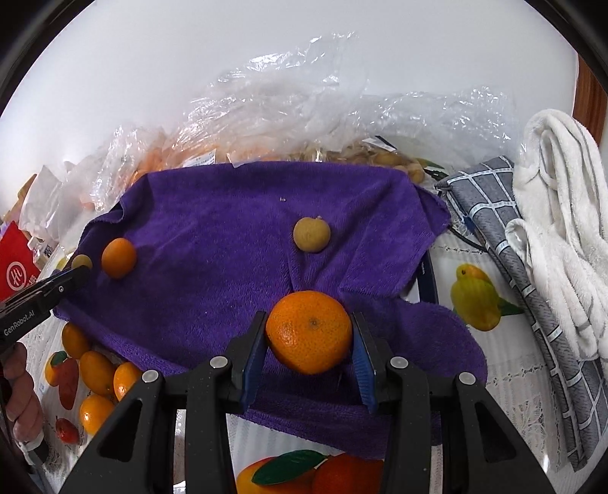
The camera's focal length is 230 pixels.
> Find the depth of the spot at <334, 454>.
9.0 centimeters
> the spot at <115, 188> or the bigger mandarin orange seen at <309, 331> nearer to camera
the bigger mandarin orange seen at <309, 331>
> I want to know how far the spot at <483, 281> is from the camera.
15.7 centimeters
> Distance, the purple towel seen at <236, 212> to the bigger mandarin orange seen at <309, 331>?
16.4 centimeters
